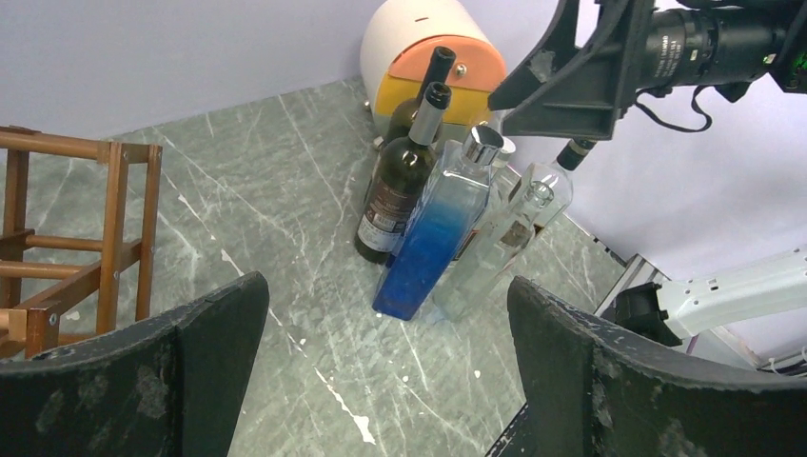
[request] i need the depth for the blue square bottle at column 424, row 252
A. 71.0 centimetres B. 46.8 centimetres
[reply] B.
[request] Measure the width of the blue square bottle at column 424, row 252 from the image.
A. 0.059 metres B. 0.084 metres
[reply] A.
